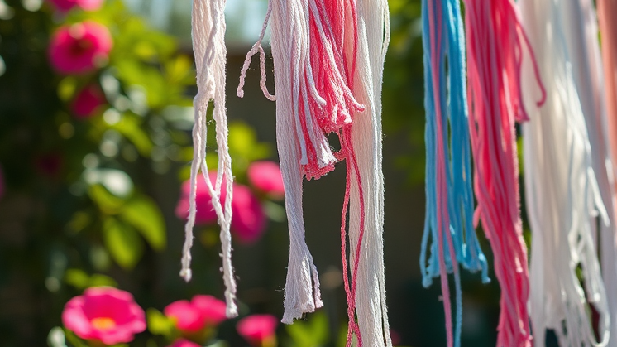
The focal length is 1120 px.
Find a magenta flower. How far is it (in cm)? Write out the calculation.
Location: (104, 315)
Opposite edges: (62, 311), (144, 320)
Apparent size = sqrt((144 - 62)**2 + (320 - 311)**2) = 82 px
Actual size ~ 9.0 cm
Depth = focal length * actual size / apparent size = 1120 * 9.0 / 82 = 122.9 cm
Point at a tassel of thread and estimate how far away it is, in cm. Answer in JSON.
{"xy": [210, 85], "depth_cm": 84.3}
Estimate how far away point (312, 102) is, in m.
0.86
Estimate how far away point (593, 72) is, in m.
1.06
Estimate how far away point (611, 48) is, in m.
1.11
